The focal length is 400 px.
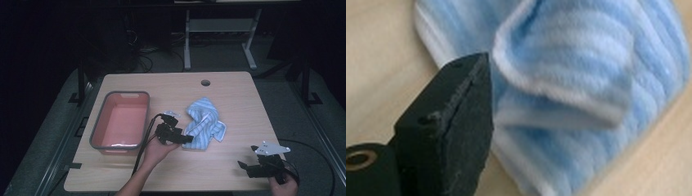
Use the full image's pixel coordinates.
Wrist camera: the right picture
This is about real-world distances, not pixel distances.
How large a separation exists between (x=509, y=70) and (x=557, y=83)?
2.2cm

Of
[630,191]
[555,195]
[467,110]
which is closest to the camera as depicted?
[467,110]

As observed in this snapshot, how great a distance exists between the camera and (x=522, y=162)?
14.7 cm

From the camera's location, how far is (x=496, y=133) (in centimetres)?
15.1

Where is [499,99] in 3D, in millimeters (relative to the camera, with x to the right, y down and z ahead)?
(-7, 0, 156)

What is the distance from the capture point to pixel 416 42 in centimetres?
16.8

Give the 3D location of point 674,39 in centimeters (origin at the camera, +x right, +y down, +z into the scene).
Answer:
(6.7, -2.5, 16.4)

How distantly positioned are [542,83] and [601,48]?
0.83 inches

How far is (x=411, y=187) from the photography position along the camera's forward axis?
74mm

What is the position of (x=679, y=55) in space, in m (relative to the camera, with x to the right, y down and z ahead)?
(0.071, -0.018, 0.166)

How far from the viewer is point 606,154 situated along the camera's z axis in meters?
0.150

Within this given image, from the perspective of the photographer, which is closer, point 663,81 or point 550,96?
point 550,96

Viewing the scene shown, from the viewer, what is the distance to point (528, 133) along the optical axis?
0.148m

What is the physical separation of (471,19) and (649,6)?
2.88 inches

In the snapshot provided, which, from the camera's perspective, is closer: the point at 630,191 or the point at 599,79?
the point at 599,79

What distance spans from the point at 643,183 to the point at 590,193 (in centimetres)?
2.6

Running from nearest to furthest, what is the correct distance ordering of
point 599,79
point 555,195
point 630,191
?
point 599,79
point 555,195
point 630,191

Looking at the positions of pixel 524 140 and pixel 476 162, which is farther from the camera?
pixel 524 140

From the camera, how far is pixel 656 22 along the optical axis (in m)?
0.157

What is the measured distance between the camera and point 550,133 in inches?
5.80

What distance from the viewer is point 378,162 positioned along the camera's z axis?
2.72 inches

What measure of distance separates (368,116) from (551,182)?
0.234 ft
